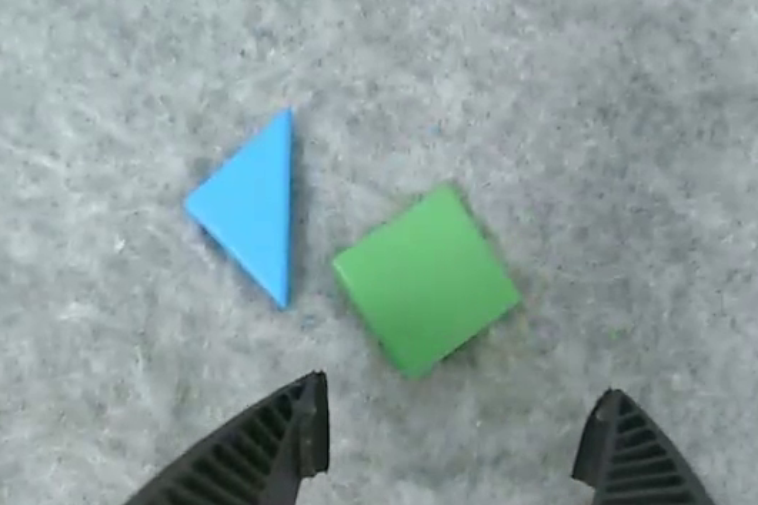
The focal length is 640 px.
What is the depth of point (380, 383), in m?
0.17
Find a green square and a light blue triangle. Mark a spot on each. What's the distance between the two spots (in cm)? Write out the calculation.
Green square: pixel (427, 278), depth ≈ 15.7 cm
Light blue triangle: pixel (256, 214), depth ≈ 15.2 cm
Gap in the image plane ≈ 4.4 cm
Depth gap = 15.7 - 15.2 = 0.5 cm
Distance = √(gap in the image plane² + depth gap²) = √(4.4² + 0.5²) = 4.4 cm
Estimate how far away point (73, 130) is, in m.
0.15
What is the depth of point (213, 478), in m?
0.10
